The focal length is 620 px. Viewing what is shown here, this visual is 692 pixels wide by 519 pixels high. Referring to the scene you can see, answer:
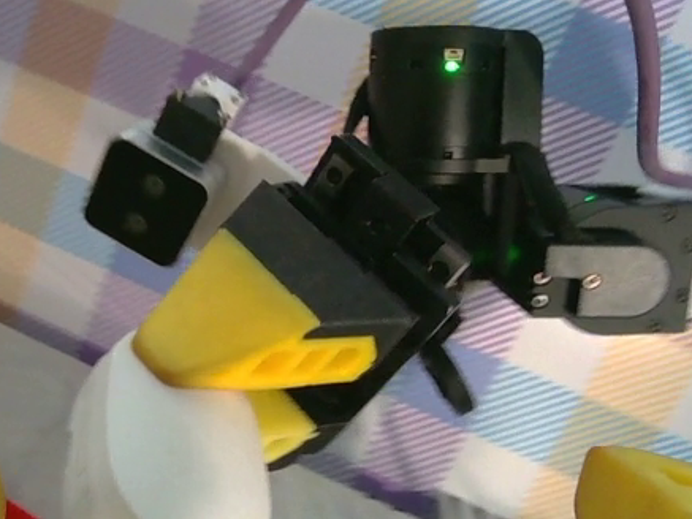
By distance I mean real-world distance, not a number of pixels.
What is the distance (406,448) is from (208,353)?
0.602 m

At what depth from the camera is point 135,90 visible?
65.1cm

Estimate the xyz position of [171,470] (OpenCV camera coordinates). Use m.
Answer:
(-0.034, 0.041, 0.118)

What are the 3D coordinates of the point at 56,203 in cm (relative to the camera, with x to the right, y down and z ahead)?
(-33.0, -6.4, 67.8)

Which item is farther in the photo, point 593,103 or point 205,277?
point 593,103

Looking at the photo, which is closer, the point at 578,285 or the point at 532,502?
the point at 578,285

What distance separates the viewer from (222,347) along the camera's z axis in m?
0.136

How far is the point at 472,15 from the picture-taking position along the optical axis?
2.040ft

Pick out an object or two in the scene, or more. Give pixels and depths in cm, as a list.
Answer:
- case (167, 499): 11.4 cm

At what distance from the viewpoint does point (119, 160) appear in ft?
0.688

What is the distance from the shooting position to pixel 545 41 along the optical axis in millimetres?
623

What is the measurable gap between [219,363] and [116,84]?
601 mm

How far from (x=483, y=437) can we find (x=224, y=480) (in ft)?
2.001

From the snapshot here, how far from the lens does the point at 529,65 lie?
262 mm

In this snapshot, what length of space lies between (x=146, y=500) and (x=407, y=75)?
0.192m

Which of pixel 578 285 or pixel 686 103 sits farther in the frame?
pixel 686 103

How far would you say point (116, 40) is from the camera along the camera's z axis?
64.3 centimetres

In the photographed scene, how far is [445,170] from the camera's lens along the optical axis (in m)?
0.255
